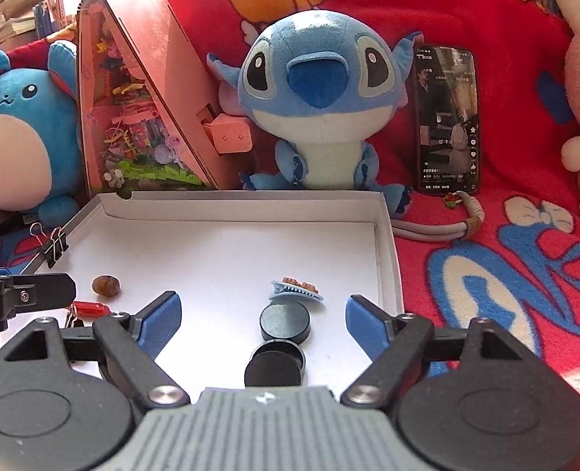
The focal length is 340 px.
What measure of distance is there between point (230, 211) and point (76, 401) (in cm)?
27.1

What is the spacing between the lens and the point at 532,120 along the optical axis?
309mm

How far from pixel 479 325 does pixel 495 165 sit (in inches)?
12.78

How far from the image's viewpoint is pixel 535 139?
0.31 meters

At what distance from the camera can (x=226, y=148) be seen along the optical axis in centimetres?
31.9

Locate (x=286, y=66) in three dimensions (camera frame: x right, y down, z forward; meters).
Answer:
(-0.001, -0.129, 0.237)

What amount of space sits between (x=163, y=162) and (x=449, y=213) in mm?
284

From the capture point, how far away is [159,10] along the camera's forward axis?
27.1 centimetres

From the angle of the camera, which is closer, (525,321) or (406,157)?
(525,321)

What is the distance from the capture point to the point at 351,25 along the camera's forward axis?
235 mm

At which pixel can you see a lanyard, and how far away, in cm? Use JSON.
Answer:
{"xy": [444, 231], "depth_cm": 27.0}

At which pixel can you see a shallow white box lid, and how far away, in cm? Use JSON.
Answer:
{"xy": [243, 203], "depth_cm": 30.5}

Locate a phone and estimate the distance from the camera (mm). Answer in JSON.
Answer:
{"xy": [447, 117], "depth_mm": 317}

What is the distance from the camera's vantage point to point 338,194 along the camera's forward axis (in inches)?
11.34

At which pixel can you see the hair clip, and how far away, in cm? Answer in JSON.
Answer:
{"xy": [296, 289], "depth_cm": 23.4}

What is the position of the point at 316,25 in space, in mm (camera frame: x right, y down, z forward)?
(24, -163, 229)

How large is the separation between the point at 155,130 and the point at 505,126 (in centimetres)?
37.7

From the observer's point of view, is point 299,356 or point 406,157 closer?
point 299,356

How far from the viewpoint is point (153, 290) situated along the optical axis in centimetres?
25.4

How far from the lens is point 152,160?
0.32 metres
